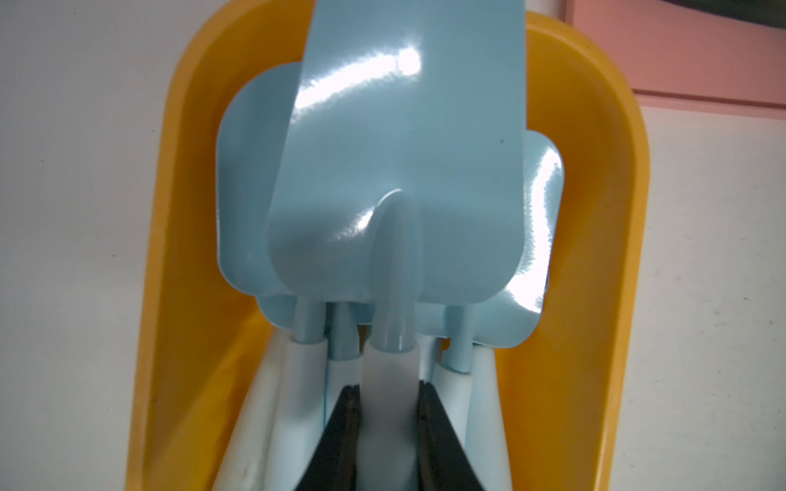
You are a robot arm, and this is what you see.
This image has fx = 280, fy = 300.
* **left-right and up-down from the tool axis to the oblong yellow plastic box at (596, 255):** right 8.0 cm and up 3.5 cm
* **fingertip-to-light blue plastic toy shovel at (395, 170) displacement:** right 0.2 cm, up 6.7 cm and forward 2.5 cm
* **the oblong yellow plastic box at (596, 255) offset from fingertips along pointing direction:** 3.0 cm
